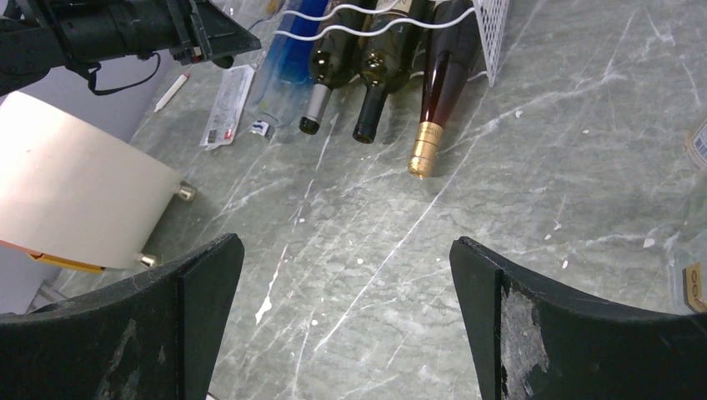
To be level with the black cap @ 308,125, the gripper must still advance 0.32 m.
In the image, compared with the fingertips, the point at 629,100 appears higher.
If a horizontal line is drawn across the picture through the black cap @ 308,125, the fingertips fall below it.
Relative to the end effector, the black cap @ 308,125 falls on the left.
